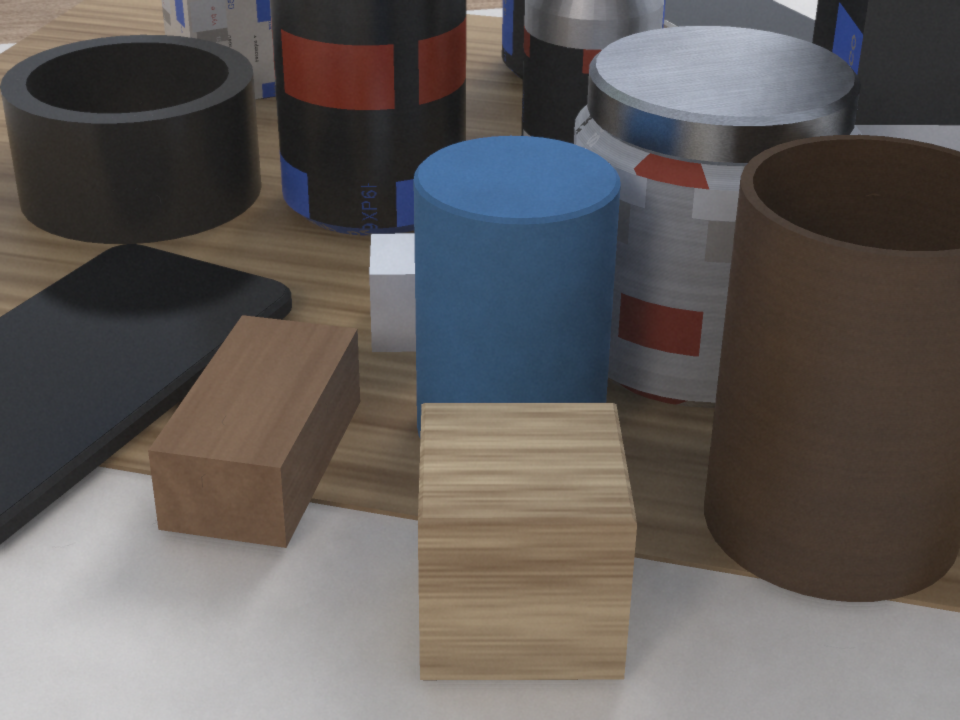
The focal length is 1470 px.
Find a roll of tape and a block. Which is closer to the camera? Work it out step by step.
Roll of tape: at (136, 153), depth ≈ 53.0 cm
Block: at (256, 431), depth ≈ 39.7 cm
Comparison: 39.7 < 53.0
Closer to the camera: block
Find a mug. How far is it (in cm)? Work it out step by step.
Pixel: (841, 370)
Endpoints: (832, 135), (832, 599)
Size in pixels = 599 - 135 = 464 px
Actual size ≈ 12.0 cm
Distance from the camera = focal length * actual size / size in pixels = 1470 * 12.0 / 464 = 38.0 cm
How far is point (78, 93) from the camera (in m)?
0.594
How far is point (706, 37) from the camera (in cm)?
46.2
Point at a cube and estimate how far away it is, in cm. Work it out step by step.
Pixel: (524, 542)
Endpoints: (527, 403), (527, 679)
Size in pixels = 679 - 403 = 276 px
Actual size ≈ 6.8 cm
Distance from the camera = focal length * actual size / size in pixels = 1470 * 6.8 / 276 = 36.2 cm
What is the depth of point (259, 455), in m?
0.387
